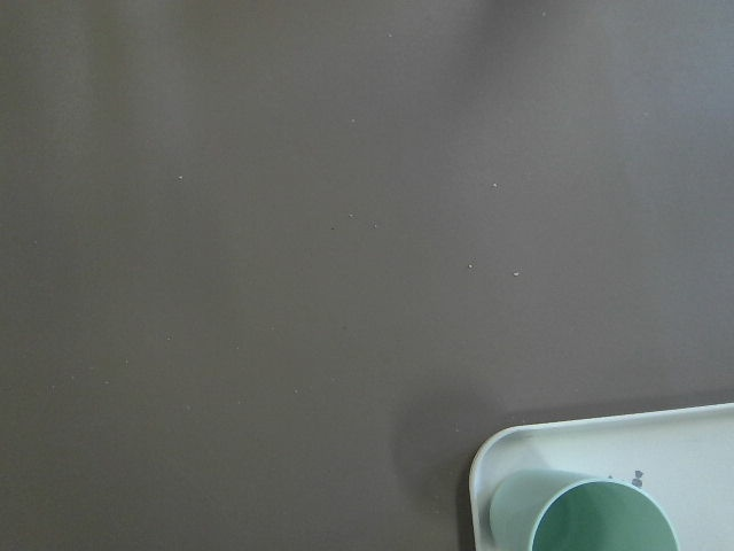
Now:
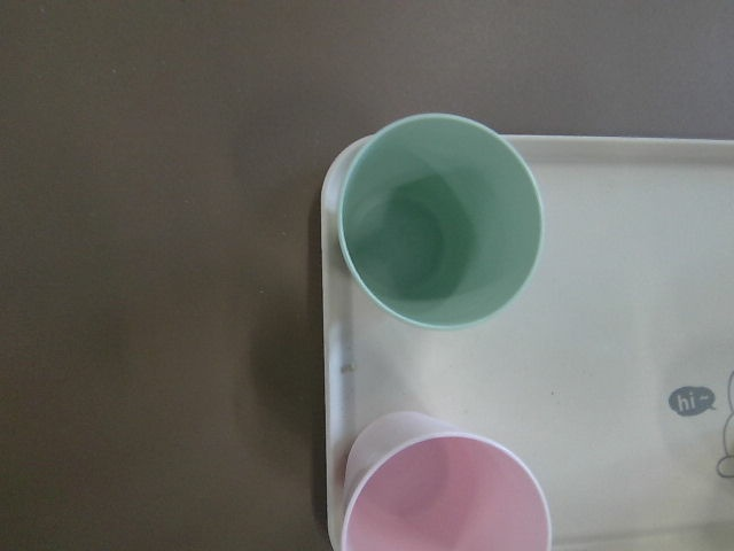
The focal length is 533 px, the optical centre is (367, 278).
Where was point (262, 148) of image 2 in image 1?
[414, 441]
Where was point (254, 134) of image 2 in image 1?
[407, 430]
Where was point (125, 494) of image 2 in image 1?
out of view
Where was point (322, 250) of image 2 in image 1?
[474, 530]
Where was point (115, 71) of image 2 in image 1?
[297, 390]
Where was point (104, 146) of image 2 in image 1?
[292, 453]
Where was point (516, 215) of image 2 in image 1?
[651, 533]
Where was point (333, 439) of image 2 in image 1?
out of view
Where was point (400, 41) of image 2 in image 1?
[516, 339]
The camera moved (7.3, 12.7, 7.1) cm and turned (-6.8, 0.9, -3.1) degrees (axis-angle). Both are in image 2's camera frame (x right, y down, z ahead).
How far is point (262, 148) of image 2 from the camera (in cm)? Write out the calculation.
Same point in image 1: (414, 441)
Lens distortion: small
Without the rotation = (414, 441) rotated by (6.8, -0.9, 3.1) degrees = (397, 376)
Disparity in y = 376 - 148 = 228 px
Pixels from centre = 376 - 278 = 98 px
Depth = (focal length * move down - pixels from centre * move ahead) / disparity = (533 * 12.7 - 98 * 7.1) / 228 = (6769.1 - 695.8) / 228 = 6073.3 / 228 = 26.6 cm
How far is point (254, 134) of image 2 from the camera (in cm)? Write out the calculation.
Same point in image 1: (407, 430)
Lens distortion: small
Without the rotation = (407, 430) rotated by (6.8, -0.9, 3.1) degrees = (391, 365)
Disparity in y = 365 - 134 = 231 px
Pixels from centre = 365 - 278 = 87 px
Depth = (focal length * move down - pixels from centre * move ahead) / disparity = (533 * 12.7 - 87 * 7.1) / 231 = (6769.1 - 617.7) / 231 = 6151.4 / 231 = 26.6 cm
